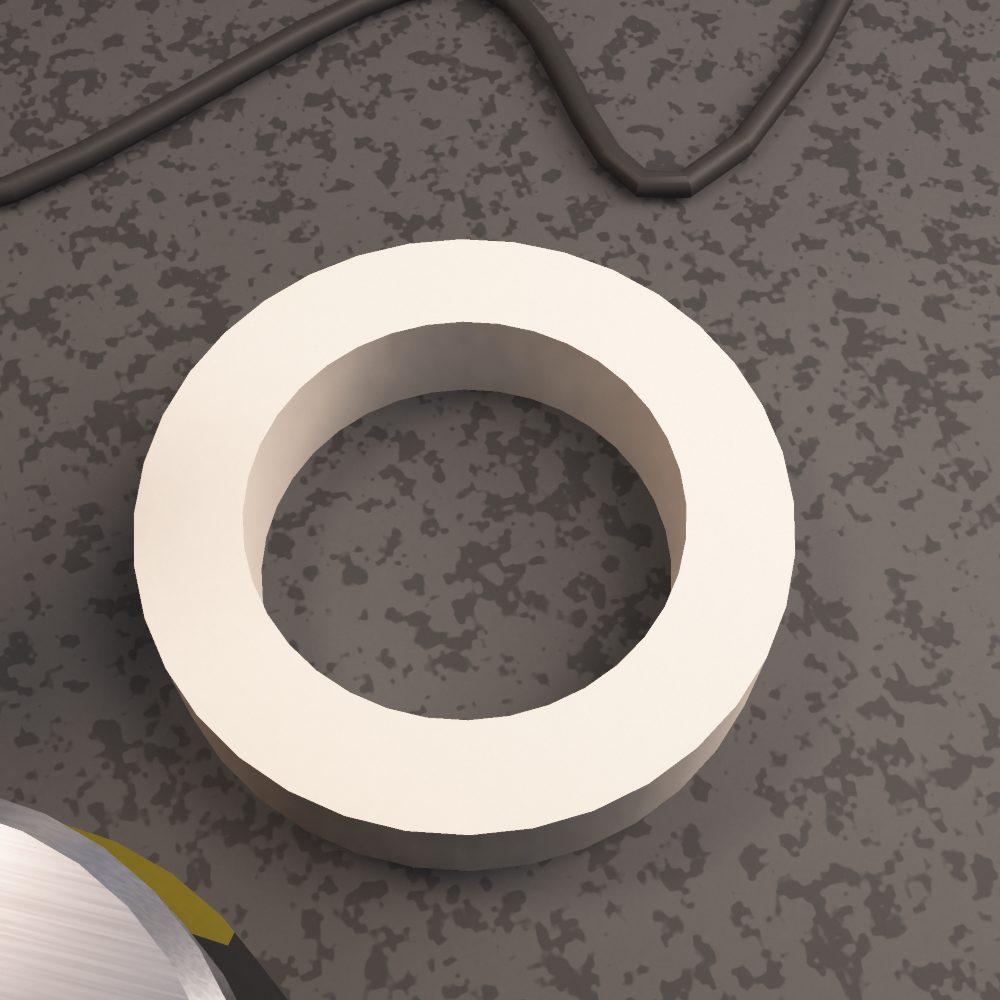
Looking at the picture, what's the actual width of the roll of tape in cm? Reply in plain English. The breadth of the roll of tape is about 11.2cm.
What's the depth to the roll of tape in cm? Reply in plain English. From where the picture was taken, the roll of tape is about 28.0cm away.
